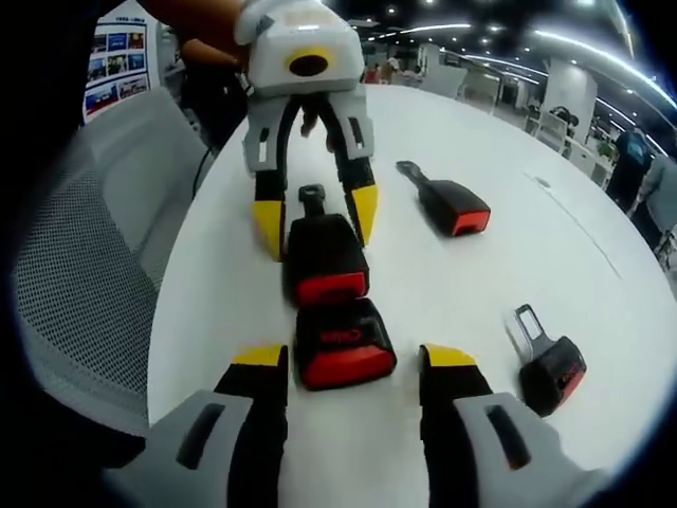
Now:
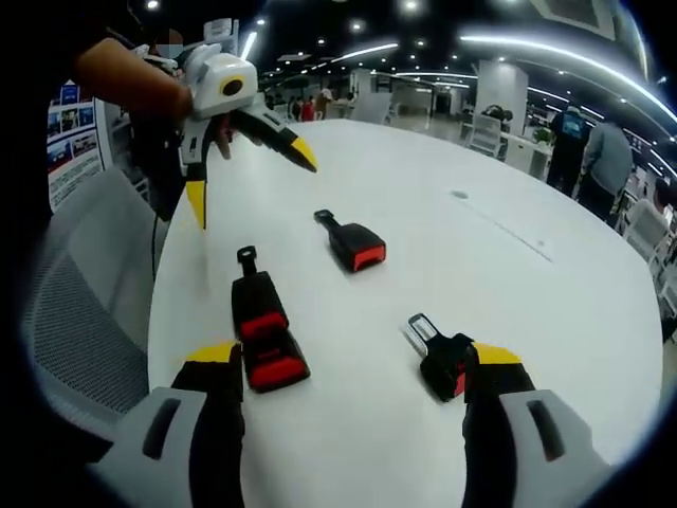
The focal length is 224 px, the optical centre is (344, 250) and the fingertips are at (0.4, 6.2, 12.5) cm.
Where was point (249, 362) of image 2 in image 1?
[303, 348]
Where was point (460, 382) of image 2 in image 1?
[564, 396]
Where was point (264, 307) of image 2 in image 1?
[338, 263]
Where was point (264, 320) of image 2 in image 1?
[335, 281]
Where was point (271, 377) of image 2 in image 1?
[339, 374]
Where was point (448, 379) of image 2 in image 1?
[554, 391]
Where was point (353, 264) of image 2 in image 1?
[453, 227]
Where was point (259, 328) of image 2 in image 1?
[326, 292]
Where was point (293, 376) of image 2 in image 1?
[374, 373]
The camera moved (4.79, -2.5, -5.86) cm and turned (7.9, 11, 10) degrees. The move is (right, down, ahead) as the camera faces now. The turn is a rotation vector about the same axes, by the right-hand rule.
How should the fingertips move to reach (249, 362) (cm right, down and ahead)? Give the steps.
In image 1: (303, 348)
Lens distortion: too large to triangulate
Depth by eye ≈ 15.1 cm
Right of the camera ≈ -7.6 cm
Down from the camera ≈ 8.9 cm
Offset = (right, down, depth) - fingertips = (-7.6, 8.9, 15.1) - (0.4, 6.2, 12.5) = (-8.0, 2.7, 2.6) cm
Between the fingers? no
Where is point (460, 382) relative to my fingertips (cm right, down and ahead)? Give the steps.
In image 1: (564, 396)
Lens distortion: too large to triangulate
Depth by eye ≈ 13.6 cm
Right of the camera ≈ 9.1 cm
Down from the camera ≈ 10.4 cm
Offset = (right, down, depth) - fingertips = (9.1, 10.4, 13.6) - (0.4, 6.2, 12.5) = (8.7, 4.2, 1.1) cm
Between the fingers? no
